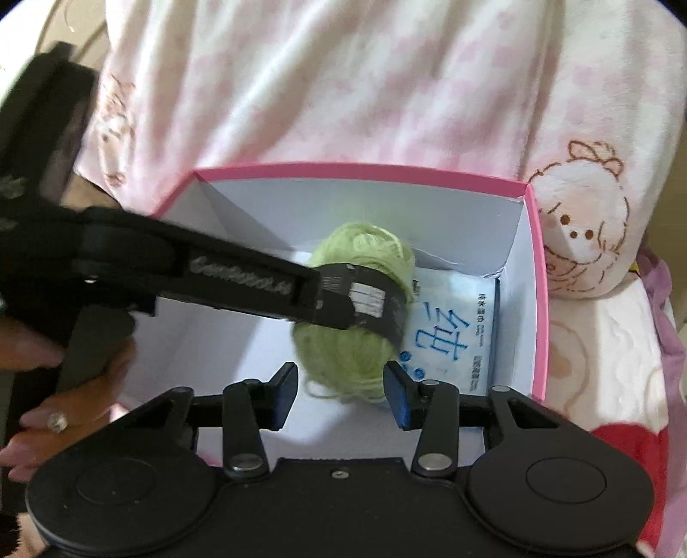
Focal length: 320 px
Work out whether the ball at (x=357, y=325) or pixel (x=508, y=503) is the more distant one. The ball at (x=357, y=325)
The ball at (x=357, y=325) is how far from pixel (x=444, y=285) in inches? Approx. 4 in
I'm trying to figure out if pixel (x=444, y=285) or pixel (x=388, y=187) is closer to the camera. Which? Pixel (x=388, y=187)
